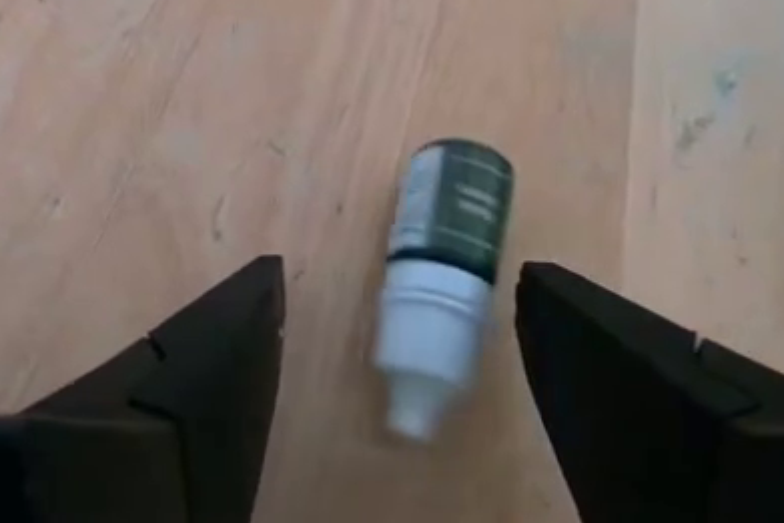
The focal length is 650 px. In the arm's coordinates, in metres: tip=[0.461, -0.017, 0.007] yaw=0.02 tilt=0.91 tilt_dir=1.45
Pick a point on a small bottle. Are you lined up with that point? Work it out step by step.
Small bottle: pixel (438, 283)
Going straight down, the gripper lands at: (396, 282)
Gap right in the picture ≈ 0.004 m
Gap up in the picture ≈ -0.004 m
Picture right, in the arm's axes = (cos(yaw), sin(yaw)) = (cos(0.02), sin(0.02)) = (1.000, 0.020)
Picture up, in the arm's axes = (-sin(yaw), cos(yaw)) = (-0.020, 1.000)
Move = gap right * picture right + gap up * picture up = 0.004 * (1.000, 0.020) + (-0.004) * (-0.020, 1.000) = (0.004, -0.004) m
Goal = tip + move = (0.461, -0.017) + (0.004, -0.004) = (0.465, -0.021) m
Length of the move = sqrt(0.004^2 + (-0.004)^2) = 0.006 m
Lined up (within 0.02 m)? 0.006 < 0.02, so yes
